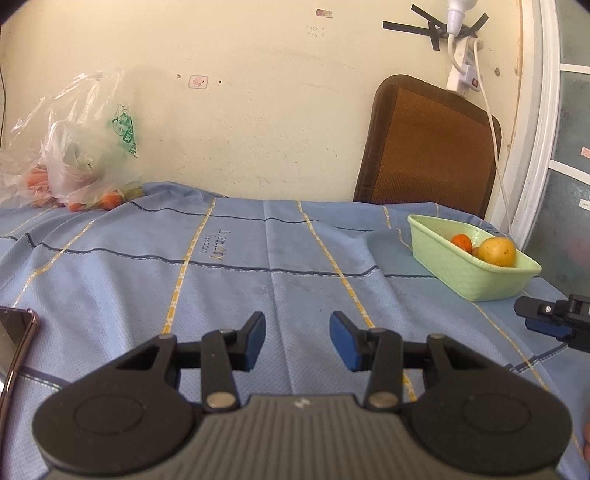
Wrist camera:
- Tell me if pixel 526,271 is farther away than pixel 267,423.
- yes
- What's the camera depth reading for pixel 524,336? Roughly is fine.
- around 8 inches
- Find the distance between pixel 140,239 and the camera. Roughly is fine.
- around 11 inches
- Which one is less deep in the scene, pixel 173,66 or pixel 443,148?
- pixel 173,66
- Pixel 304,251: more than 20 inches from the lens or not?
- no
